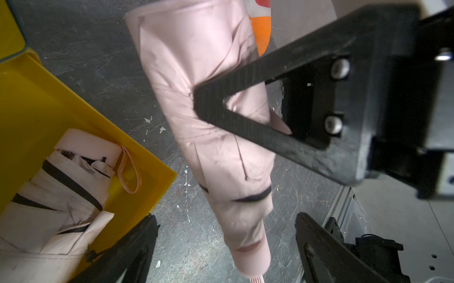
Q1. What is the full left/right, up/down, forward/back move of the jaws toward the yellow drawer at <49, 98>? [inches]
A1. 7.9in to the left / 1.7in up / 4.6in forward.

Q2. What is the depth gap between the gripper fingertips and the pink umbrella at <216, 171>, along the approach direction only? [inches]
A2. About 0.3in.

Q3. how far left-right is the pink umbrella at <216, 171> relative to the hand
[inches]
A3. 0.2in to the left.

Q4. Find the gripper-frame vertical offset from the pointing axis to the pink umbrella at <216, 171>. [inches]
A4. 1.2in up.

